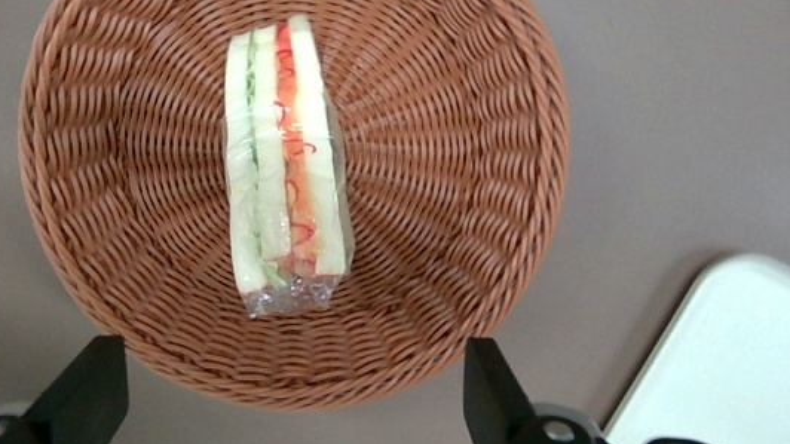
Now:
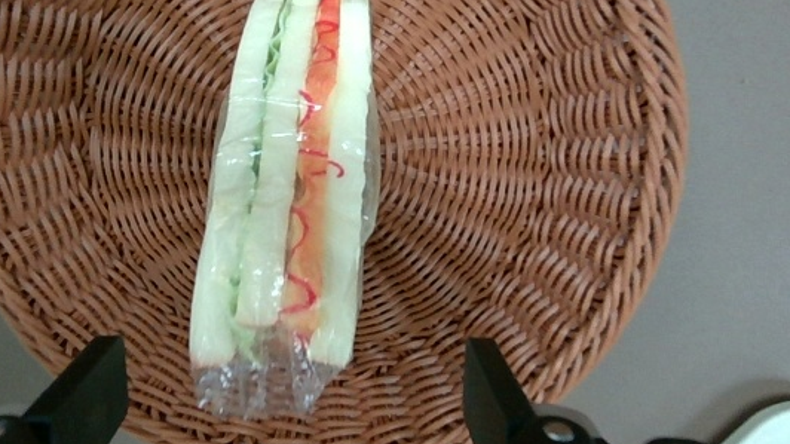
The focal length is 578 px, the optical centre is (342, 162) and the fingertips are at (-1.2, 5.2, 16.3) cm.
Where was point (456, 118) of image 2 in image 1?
[398, 99]
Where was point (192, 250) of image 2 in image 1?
[224, 245]
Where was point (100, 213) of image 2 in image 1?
[148, 234]
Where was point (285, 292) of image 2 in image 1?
[292, 233]
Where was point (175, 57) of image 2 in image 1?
[180, 102]
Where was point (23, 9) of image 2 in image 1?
[65, 92]
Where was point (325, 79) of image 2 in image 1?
[290, 89]
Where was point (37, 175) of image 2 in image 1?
[97, 214]
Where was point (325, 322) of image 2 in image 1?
[323, 246]
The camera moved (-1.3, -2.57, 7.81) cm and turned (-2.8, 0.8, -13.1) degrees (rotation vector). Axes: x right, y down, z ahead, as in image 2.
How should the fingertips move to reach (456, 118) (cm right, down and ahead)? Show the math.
Same point in image 1: (398, 99)
Lens distortion: small
Without the rotation = (398, 99) rotated by (2.8, -0.8, 13.1) degrees = (406, 84)
Parallax in x = 406 - 456 = -50 px
Pixels from centre = 406 - 342 = 64 px
Depth = (focal length * move right - pixels from centre * move ahead) / parallax = (578 * (-1.3) - 64 * 7.81) / (-50) = (-751.4 - 499.84) / (-50) = -1251.24 / (-50) = 25.0 cm
Right of the camera = (x - centre x) * depth / focal length = (456 - 342) * 25.0 / 578 = 4.9 cm
Down from the camera = (y - centre y) * depth / focal length = (118 - 162) * 25.0 / 578 = -1.9 cm
From the fingertips = (right, down, depth) - fingertips = (4.9, -1.9, 25.0) - (-1.2, 5.2, 16.3) = (6.1, -7.1, 8.7) cm
Between the fingers? no
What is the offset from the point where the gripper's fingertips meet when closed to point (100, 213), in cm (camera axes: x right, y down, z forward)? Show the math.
Same point in image 1: (148, 234)
Lens distortion: small
Without the rotation = (148, 234) rotated by (2.8, -0.8, 13.1) degrees = (132, 159)
Parallax in y = 159 - 213 = -54 px
Pixels from centre = 159 - 162 = -3 px
Depth = (focal length * move down - pixels from centre * move ahead) / parallax = (578 * (-2.57) - (-3) * 7.81) / (-54) = (-1485.46 - (-23.43)) / (-54) = -1462.03 / (-54) = 27.1 cm
Right of the camera = (x - centre x) * depth / focal length = (100 - 342) * 27.1 / 578 = -11.3 cm
Down from the camera = (y - centre y) * depth / focal length = (213 - 162) * 27.1 / 578 = 2.4 cm
From the fingertips = (right, down, depth) - fingertips = (-11.3, 2.4, 27.1) - (-1.2, 5.2, 16.3) = (-10.1, -2.8, 10.8) cm
Between the fingers? no
